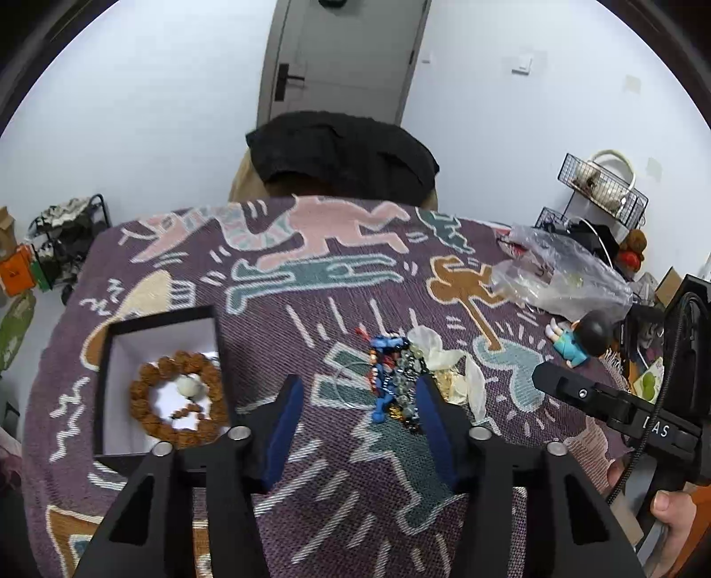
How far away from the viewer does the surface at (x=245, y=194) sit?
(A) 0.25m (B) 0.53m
(B) 0.53m

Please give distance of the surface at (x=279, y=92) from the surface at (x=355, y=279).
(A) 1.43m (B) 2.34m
(A) 1.43m

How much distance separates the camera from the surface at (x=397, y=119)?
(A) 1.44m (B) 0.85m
(A) 1.44m

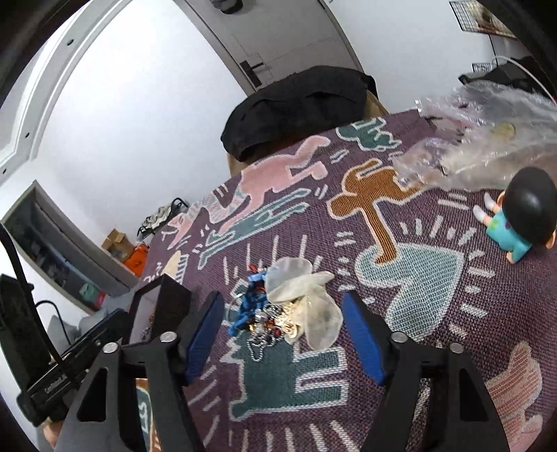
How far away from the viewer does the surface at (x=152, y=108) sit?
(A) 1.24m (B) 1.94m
(A) 1.24m

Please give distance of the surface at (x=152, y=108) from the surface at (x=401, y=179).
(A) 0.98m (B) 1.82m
(B) 1.82m

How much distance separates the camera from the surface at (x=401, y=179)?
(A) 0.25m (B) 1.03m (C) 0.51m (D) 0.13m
(A) 0.25m

